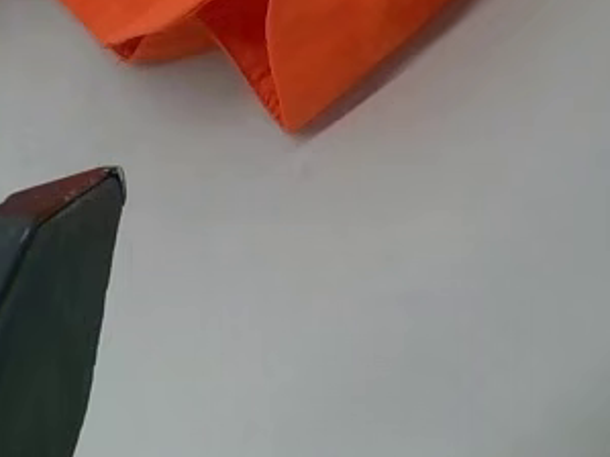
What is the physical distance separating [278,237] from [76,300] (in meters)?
0.15

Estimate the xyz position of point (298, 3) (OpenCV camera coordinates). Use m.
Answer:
(-0.002, -0.063, 0.218)

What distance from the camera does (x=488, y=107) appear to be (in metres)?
0.23

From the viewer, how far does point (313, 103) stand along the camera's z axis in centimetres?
23.3

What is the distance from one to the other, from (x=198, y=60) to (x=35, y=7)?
0.320ft

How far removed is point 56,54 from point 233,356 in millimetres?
156

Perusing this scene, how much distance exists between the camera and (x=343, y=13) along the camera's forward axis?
0.22m

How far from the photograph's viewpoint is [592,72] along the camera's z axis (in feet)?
0.71

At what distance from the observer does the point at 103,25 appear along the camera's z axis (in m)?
0.28

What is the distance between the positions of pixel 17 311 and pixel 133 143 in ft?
0.69

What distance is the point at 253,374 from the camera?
22.0 centimetres

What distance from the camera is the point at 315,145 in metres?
0.24

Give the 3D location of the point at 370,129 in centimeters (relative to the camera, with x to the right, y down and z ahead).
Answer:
(1.9, -3.0, 23.9)

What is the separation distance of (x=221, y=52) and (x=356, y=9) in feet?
0.21

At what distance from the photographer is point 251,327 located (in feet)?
0.74

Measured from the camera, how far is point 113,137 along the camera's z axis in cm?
27.9

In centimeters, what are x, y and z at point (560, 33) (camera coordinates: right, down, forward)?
(7.3, -5.6, 22.5)
